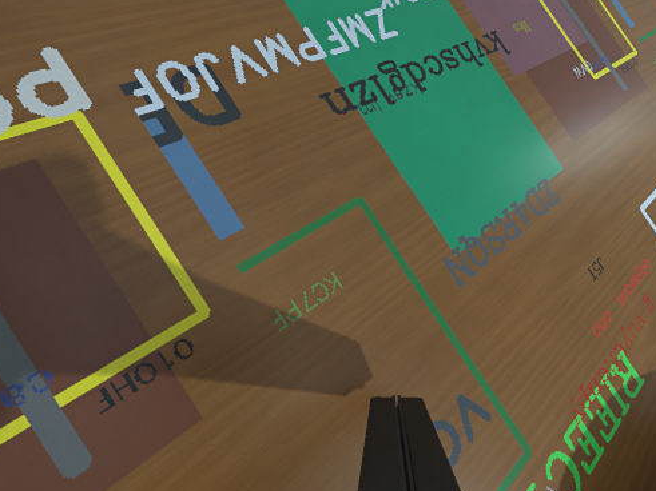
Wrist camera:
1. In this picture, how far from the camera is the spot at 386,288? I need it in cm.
11.6 cm
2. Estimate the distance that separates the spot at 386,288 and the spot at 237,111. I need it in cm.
7.6 cm
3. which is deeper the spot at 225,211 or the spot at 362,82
the spot at 362,82
